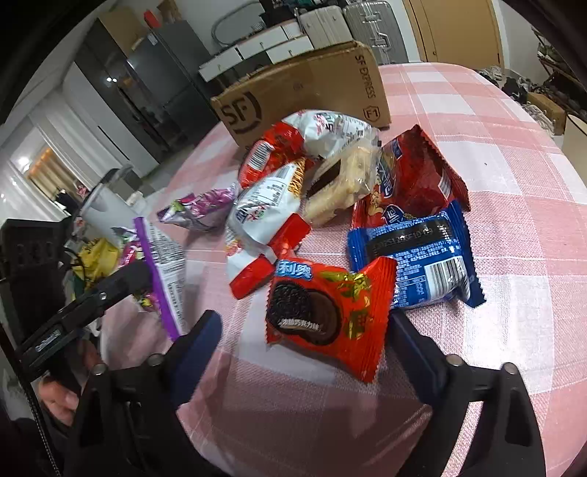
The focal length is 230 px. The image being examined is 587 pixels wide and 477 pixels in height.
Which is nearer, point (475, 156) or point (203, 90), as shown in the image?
point (475, 156)

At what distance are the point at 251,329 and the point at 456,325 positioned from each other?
0.498 feet

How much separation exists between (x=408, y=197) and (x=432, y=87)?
347 mm

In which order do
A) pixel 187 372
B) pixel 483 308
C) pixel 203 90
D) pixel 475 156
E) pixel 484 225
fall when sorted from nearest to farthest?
pixel 187 372 < pixel 483 308 < pixel 484 225 < pixel 475 156 < pixel 203 90

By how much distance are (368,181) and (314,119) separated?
8.3 cm

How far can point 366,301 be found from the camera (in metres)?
0.108

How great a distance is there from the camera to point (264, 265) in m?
0.173

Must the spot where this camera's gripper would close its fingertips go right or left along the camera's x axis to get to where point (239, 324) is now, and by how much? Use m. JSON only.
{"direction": "left", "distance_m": 0.055}

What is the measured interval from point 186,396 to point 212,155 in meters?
0.486

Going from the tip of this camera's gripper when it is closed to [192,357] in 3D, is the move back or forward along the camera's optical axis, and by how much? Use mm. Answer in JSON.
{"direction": "back", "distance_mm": 52}

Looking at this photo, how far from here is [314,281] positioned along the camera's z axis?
0.118 meters

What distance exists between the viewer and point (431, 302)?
123 millimetres

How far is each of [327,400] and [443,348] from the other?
80 mm

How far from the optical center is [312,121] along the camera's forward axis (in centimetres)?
17.9

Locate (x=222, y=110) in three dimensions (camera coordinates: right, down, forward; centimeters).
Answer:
(-11.3, -20.0, 25.1)

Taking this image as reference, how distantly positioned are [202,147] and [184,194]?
0.662 ft

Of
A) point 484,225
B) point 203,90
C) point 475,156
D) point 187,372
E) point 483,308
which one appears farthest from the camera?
point 203,90

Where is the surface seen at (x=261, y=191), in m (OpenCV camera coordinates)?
(-0.033, -0.049, 0.169)

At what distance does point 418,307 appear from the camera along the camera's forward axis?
0.128 metres

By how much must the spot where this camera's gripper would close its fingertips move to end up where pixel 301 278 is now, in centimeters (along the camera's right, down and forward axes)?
(-0.2, -2.4, -0.9)

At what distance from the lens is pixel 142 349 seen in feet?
0.709

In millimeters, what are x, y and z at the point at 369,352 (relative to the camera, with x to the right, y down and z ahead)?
(35, 51, 107)

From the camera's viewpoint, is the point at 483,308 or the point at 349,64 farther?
the point at 349,64

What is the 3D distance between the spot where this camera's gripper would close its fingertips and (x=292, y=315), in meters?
0.010

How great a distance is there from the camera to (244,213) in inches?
6.34

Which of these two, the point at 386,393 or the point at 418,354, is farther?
the point at 386,393

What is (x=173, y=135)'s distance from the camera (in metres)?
2.435
